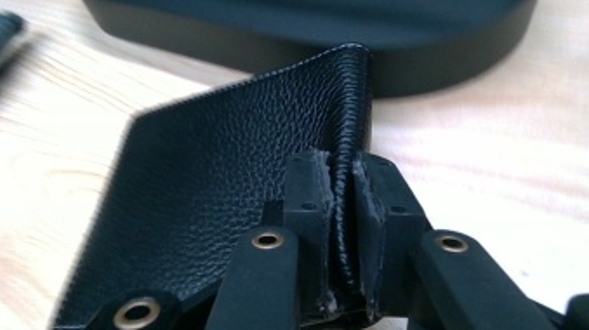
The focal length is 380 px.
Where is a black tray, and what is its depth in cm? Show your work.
Location: (247, 16)
Edges: (103, 29), (525, 29)
Size in pixels = 525 − 103 = 422 px
True size ≈ 23.8 cm
Depth = focal length × true size / size in pixels = 380 × 23.8 / 422 = 21.4 cm
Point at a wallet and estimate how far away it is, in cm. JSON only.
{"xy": [195, 188], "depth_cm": 12.8}
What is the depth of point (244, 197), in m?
0.116
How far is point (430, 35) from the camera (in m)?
0.189
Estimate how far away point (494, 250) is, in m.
0.123
